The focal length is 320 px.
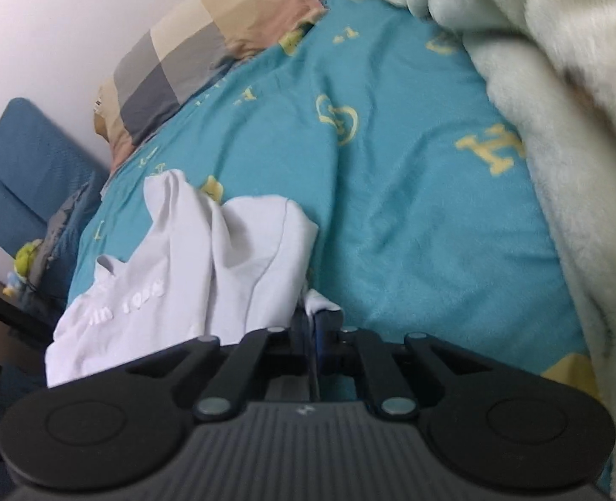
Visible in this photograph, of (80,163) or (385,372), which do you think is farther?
(80,163)

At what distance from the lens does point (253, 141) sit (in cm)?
35.8

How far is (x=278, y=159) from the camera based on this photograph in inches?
12.27

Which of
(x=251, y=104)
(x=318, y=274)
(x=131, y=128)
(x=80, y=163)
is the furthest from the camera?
(x=80, y=163)

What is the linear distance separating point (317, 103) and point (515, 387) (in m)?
0.351

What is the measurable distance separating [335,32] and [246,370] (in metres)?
0.550

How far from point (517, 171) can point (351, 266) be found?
0.131 metres

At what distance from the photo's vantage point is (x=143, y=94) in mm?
673

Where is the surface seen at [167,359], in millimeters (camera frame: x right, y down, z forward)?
(-39, 31, 78)

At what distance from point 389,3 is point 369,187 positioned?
424 millimetres

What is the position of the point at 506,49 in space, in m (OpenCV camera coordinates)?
(0.114, -0.114, 0.126)

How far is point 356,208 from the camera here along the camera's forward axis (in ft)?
0.760

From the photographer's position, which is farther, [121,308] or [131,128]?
[131,128]

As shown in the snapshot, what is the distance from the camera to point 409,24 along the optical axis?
336mm

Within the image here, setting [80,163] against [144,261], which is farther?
[80,163]

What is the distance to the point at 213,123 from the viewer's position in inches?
18.28

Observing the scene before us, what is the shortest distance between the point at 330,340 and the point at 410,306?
8.1 cm

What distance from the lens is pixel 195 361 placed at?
0.076 m

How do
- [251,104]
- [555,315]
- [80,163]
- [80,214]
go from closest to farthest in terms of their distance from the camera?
[555,315]
[251,104]
[80,214]
[80,163]

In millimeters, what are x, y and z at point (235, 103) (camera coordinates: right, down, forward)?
(-118, -237, 460)

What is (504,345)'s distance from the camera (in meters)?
0.132

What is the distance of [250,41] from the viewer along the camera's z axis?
590mm

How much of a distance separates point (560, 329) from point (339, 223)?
16.4cm
